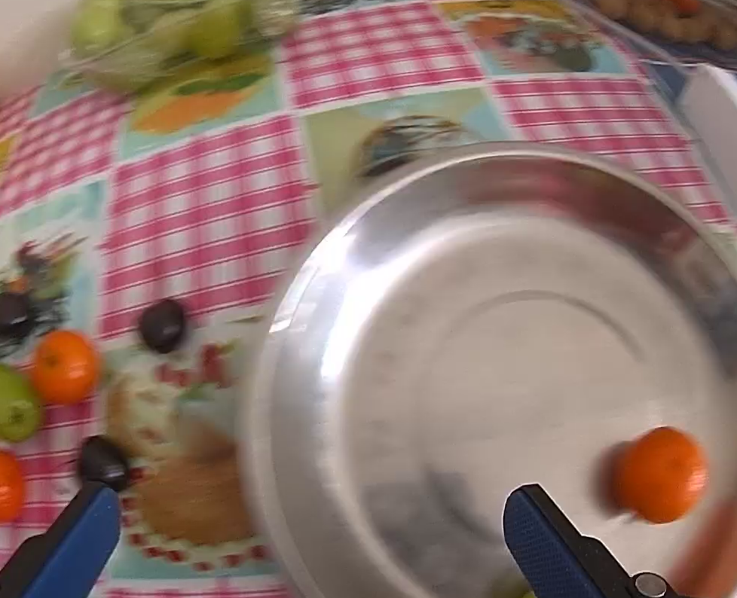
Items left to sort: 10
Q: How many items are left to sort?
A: 10 items
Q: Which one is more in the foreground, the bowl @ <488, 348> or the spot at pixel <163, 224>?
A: bowl @ <488, 348>
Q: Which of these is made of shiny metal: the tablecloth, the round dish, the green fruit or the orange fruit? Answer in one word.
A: Dish
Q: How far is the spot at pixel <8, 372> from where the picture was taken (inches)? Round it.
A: 7
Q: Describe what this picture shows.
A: A gripper reaches over a large round metal dish holding an orange fruit, on a patterned pink checked tablecloth with more fruit and dark round items around it.
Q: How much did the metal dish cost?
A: The photo doesn't show what the dish cost, so I can't tell.
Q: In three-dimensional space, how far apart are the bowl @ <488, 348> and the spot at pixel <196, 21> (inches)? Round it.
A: 11
